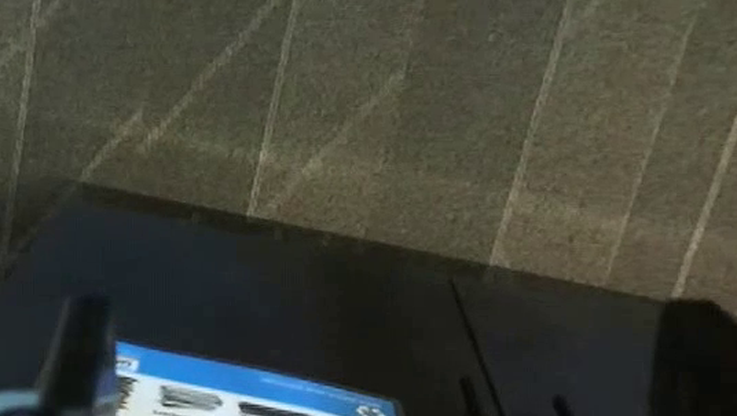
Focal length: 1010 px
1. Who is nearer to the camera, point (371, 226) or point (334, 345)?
Point (334, 345).
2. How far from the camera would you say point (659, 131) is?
127 cm.
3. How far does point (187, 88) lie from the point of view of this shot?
121 cm.
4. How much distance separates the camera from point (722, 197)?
130 cm.
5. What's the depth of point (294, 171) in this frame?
125 cm.
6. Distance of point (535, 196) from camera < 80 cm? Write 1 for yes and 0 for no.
0
